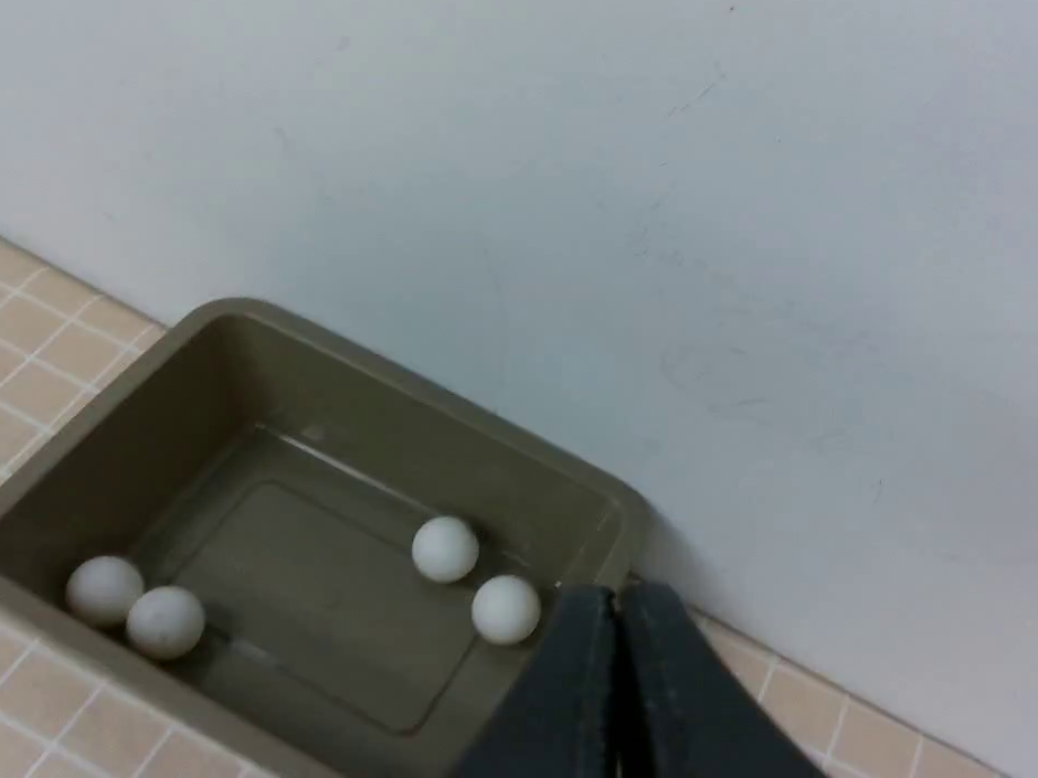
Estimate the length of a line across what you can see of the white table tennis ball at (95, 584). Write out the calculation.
True size: about 3.7 cm
Opposite edges: (74, 570), (130, 607)
Size in the image = sqrt((130 - 74)^2 + (607 - 570)^2) = 67 px
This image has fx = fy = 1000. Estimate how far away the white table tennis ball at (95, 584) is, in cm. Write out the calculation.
Distance from the camera = focal length * true size / size in the image = 1000 * 3.7 / 67 = 55.2 cm
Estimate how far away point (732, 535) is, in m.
0.552
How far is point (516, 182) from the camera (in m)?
0.431
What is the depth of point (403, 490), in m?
0.646
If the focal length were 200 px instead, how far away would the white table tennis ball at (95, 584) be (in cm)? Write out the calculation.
Distance from the camera = focal length * true size / size in the image = 200 * 3.7 / 67 = 11.0 cm
